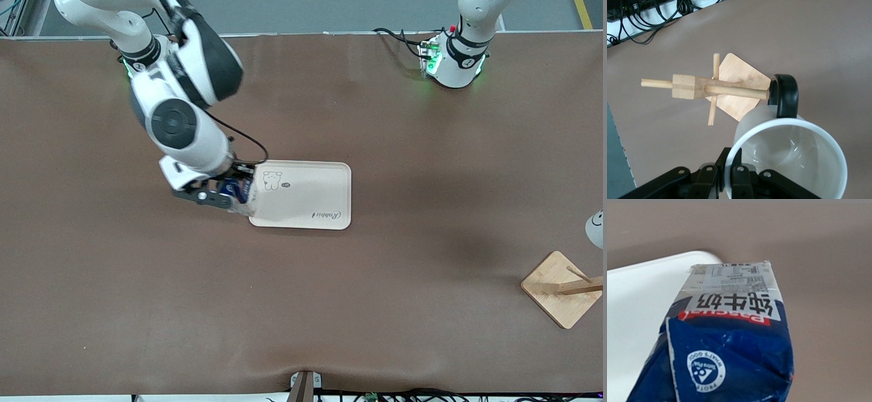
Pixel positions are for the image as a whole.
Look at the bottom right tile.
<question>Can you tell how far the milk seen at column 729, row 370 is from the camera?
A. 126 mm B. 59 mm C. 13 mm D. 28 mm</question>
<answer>A.</answer>
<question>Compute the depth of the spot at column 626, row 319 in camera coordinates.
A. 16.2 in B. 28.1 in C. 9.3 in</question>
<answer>A.</answer>
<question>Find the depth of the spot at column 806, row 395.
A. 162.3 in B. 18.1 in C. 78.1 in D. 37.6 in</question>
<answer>B.</answer>
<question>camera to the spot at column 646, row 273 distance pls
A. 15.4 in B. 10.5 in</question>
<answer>A.</answer>
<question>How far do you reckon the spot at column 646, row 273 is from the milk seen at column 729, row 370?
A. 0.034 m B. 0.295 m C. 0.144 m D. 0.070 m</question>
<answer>B.</answer>
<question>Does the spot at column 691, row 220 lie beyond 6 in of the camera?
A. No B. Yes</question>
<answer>B.</answer>
